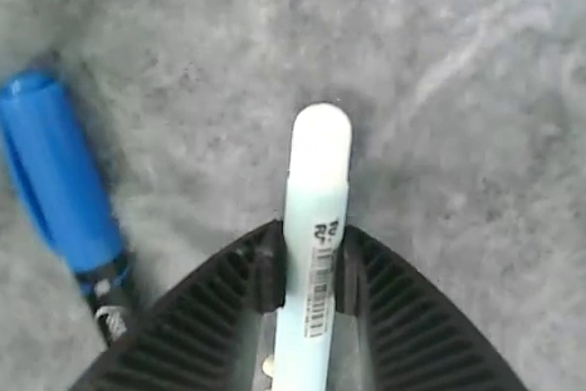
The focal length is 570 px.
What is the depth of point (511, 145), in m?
0.13
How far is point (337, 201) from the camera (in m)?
0.12
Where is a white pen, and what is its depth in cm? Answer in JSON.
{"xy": [316, 204], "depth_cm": 11.9}
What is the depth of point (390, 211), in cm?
13.3
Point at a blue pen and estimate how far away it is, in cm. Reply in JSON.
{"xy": [53, 170], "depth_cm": 12.2}
